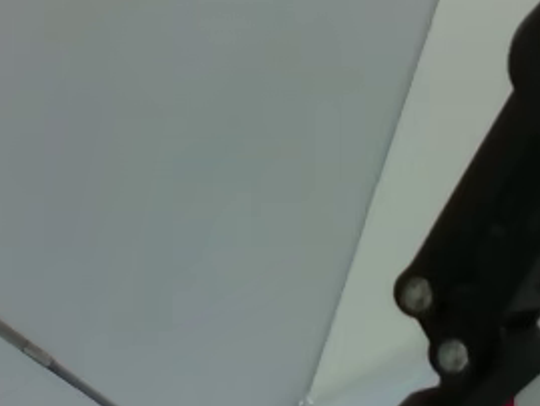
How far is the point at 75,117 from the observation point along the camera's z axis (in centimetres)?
41.3

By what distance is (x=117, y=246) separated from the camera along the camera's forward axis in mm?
424

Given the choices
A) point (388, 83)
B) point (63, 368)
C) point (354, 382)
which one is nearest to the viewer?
point (63, 368)

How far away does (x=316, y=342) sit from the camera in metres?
0.50

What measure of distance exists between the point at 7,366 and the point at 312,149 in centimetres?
17.2

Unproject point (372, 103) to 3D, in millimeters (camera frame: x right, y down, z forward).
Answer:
(44, -43, 536)

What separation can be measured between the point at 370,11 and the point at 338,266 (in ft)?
0.37

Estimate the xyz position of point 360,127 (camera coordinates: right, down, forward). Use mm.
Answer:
(38, -32, 527)

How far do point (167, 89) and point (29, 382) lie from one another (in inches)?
4.75

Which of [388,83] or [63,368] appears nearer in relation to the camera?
[63,368]

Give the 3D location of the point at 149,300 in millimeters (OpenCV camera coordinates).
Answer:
(-43, 35, 433)

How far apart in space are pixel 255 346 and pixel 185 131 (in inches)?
3.47

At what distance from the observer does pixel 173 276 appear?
44.3 centimetres

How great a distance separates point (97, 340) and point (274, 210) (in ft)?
0.34

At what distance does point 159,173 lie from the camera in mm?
441

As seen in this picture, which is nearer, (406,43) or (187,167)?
(187,167)

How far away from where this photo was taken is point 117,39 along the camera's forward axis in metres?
0.43

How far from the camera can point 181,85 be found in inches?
17.76

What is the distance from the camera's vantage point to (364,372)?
473mm

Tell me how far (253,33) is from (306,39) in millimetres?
31

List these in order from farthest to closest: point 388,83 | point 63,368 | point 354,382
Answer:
1. point 388,83
2. point 354,382
3. point 63,368

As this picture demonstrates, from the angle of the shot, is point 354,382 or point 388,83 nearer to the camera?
point 354,382

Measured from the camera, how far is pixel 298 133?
0.50 metres
